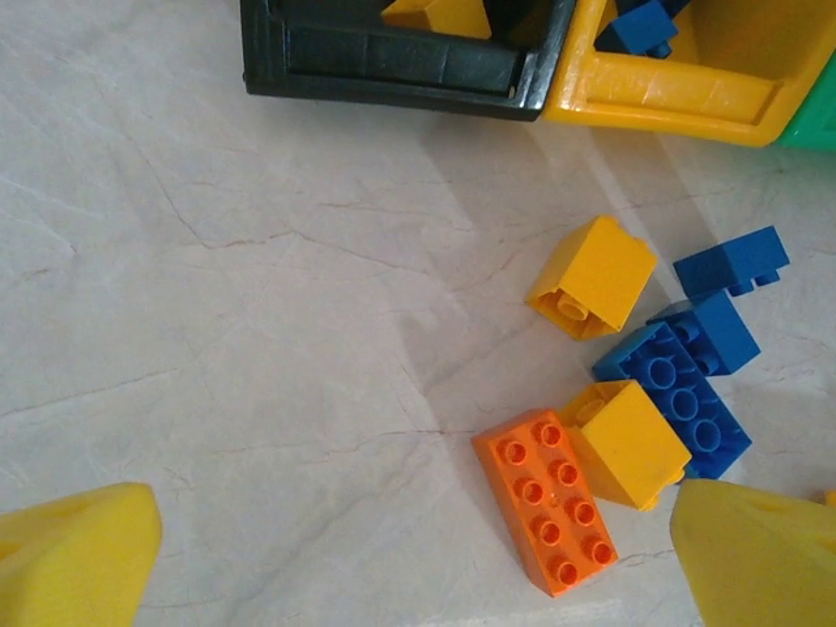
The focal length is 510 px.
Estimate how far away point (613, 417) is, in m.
0.195
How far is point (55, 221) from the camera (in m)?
0.195
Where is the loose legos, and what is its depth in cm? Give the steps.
Pixel: (591, 277)
Edge pixels: (562, 328), (626, 232)
Size in the image = √((626 - 562)² + (328 - 232)²) = 115 px
Actual size ≈ 4.9 cm
Distance = focal length × actual size / size in the image = 510 × 4.9 / 115 = 21.7 cm
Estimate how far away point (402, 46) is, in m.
0.191
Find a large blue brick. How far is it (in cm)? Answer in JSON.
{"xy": [679, 393], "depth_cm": 21.7}
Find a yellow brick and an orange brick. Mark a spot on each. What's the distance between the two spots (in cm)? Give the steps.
Yellow brick: at (627, 443), depth ≈ 19.4 cm
Orange brick: at (549, 499), depth ≈ 19.6 cm
Difference across the image ≈ 3.7 cm
Depth difference = 19.6 - 19.4 = 0.2 cm
Distance = √(difference across the image² + depth difference²) = √(3.7² + 0.2²) = 3.7 cm
